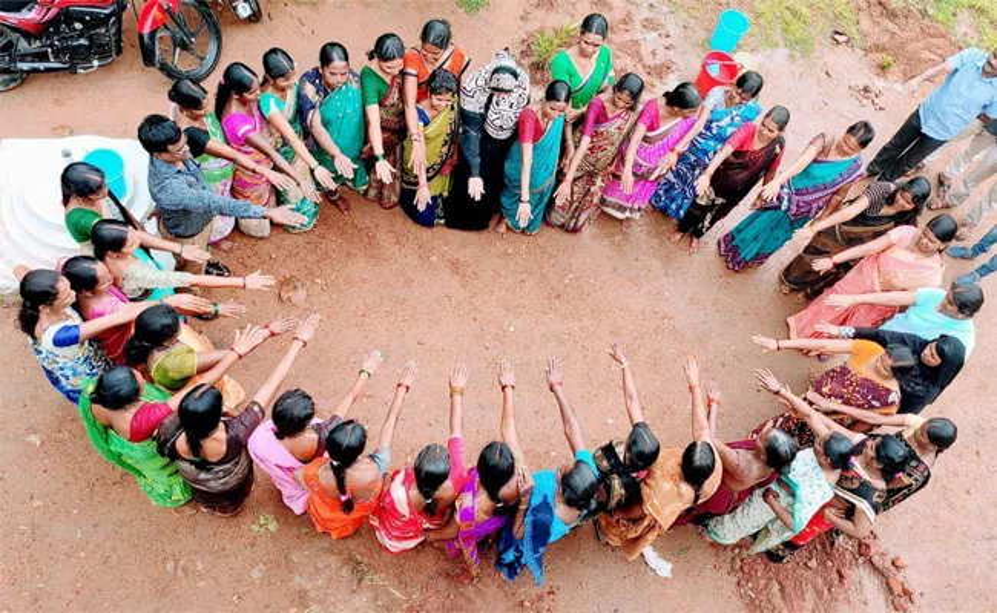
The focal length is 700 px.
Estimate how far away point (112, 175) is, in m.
4.176
